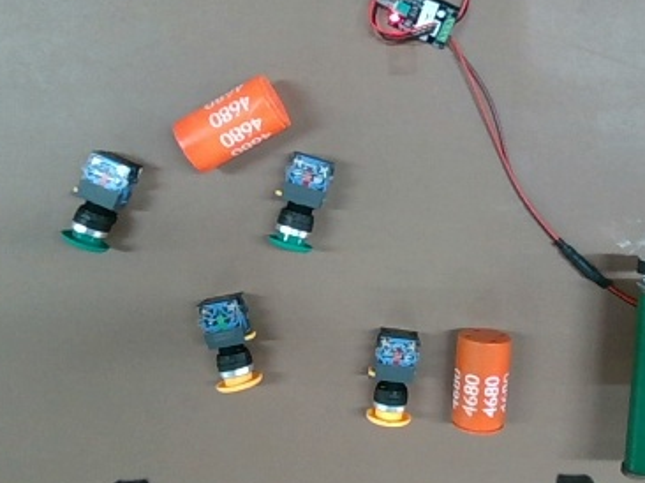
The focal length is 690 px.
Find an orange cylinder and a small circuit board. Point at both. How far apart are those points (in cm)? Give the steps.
Orange cylinder: pixel (249, 115), depth ≈ 51.8 cm
Small circuit board: pixel (418, 9), depth ≈ 54.1 cm
Gap in the image plane ≈ 15.6 cm
Depth gap = 54.1 − 51.8 = 2.3 cm
Straight-line distance = √(gap in the image plane² + depth gap²) = √(15.6² + 2.3²) = 15.8 cm
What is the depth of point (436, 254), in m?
0.58
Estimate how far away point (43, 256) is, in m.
0.58
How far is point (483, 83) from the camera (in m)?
0.56
